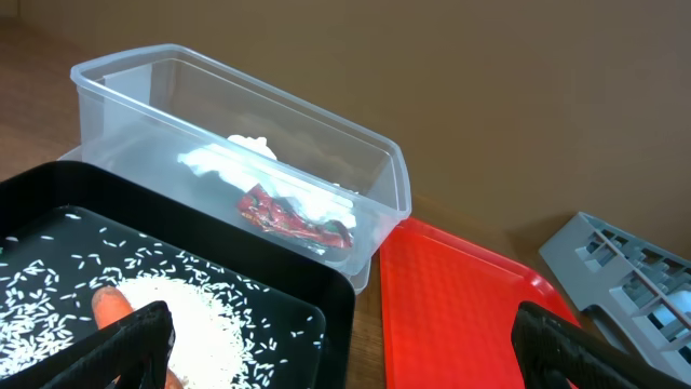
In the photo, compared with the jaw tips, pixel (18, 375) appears lower.
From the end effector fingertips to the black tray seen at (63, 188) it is 30.5 centimetres.
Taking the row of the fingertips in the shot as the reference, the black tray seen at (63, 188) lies above it.
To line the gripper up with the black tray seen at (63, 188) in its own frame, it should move 23.5 centimetres to the left and 4.9 centimetres down.
